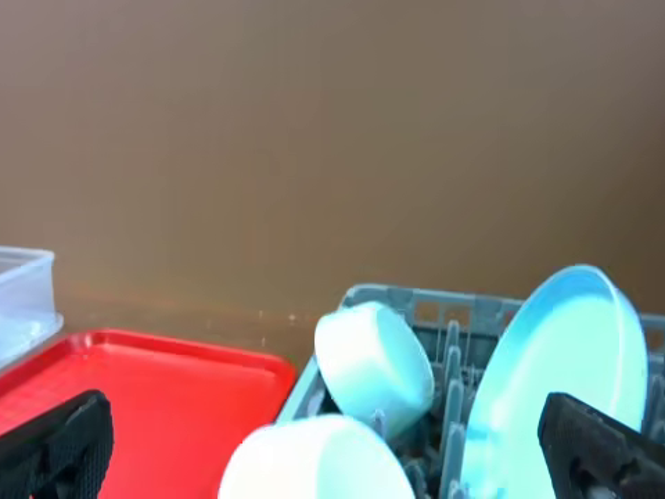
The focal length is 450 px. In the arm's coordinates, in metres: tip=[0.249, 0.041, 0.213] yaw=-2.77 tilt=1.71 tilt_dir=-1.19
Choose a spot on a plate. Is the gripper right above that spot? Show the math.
Plate: pixel (560, 374)
Where the gripper would land: below the image
Error right in the image ≈ 0.162 m
Error up in the image ≈ 0.190 m
Image right, in the arm's axes = (cos(yaw), sin(yaw)) = (cos(-2.77), sin(-2.77)) = (-0.932, -0.363)
Image up, in the arm's axes = (-sin(yaw), cos(yaw)) = (0.363, -0.932)
Move = error right · image right + error up · image up = 0.162 · (-0.932, -0.363) + 0.190 · (0.363, -0.932) = (-0.082, -0.236) m
New position = tip + move = (0.249, 0.041) + (-0.082, -0.236) = (0.167, -0.195) m
Distance to move = √((-0.082)² + (-0.236)²) = 0.250 m
Lined up (within 0.02 m)? 0.250 ≥ 0.02, so no
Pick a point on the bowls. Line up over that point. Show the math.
Bowls: pixel (373, 368)
Where the gripper would land: below the image
Error right in the image ≈ 0.036 m
Error up in the image ≈ 0.217 m
Image right, in the arm's axes = (cos(yaw), sin(yaw)) = (cos(-2.77), sin(-2.77)) = (-0.932, -0.363)
Image up, in the arm's axes = (-sin(yaw), cos(yaw)) = (0.363, -0.932)
Move = error right · image right + error up · image up = 0.036 · (-0.932, -0.363) + 0.217 · (0.363, -0.932) = (0.045, -0.215) m
New position = tip + move = (0.249, 0.041) + (0.045, -0.215) = (0.294, -0.174) m
Distance to move = √(0.045² + (-0.215)²) = 0.220 m
Lined up before the move (within 0.02 m)? 0.220 ≥ 0.02, so no
